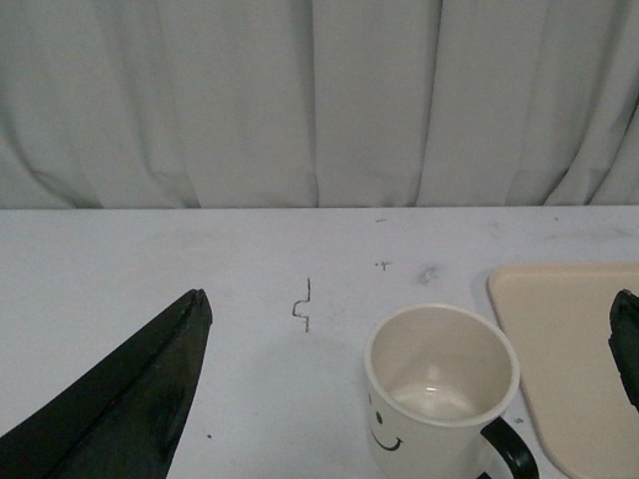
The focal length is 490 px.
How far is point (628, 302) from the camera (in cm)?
9.5
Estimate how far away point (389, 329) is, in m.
0.333
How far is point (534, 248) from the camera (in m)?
0.536
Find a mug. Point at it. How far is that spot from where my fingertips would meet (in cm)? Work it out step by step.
Where the fingertips would meet: pixel (398, 294), depth ≈ 10.2 cm
Mug: pixel (442, 367), depth ≈ 37.1 cm
Forward = object depth − fingertip depth = 37.1 − 10.2 = 26.9 cm
Right of the fingertips ≈ 5.7 cm
Down from the fingertips ≈ 11.2 cm
Total distance = √(forward² + right² + down²) = √(26.9² + 5.7² + 11.2²) = 29.7 cm
